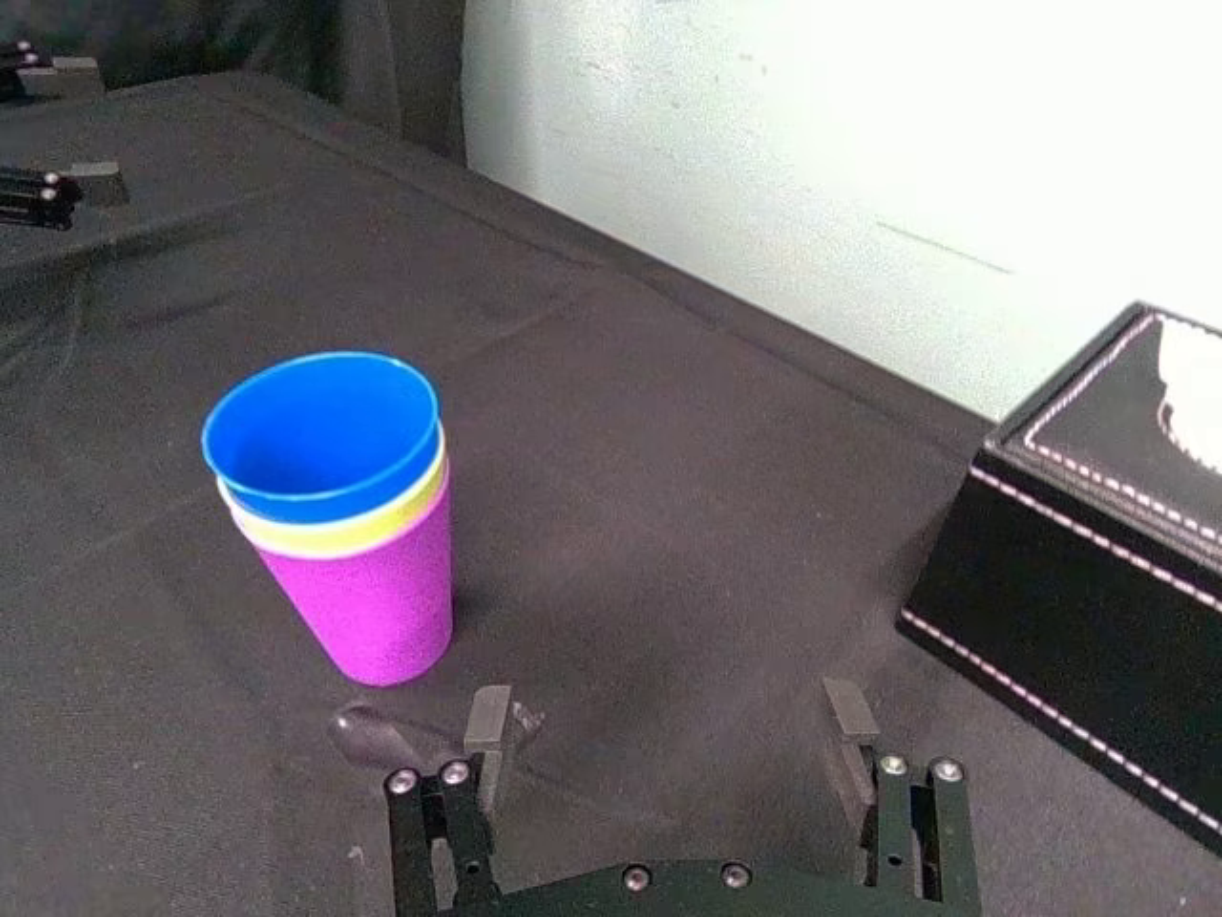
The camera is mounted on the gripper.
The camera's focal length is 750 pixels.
[INFO] est. distance the blue cup at pixel (x=325, y=434) to the purple cup at pixel (x=375, y=606): 2.3 inches.
[INFO] width of the blue cup at pixel (x=325, y=434): 2.4 inches.
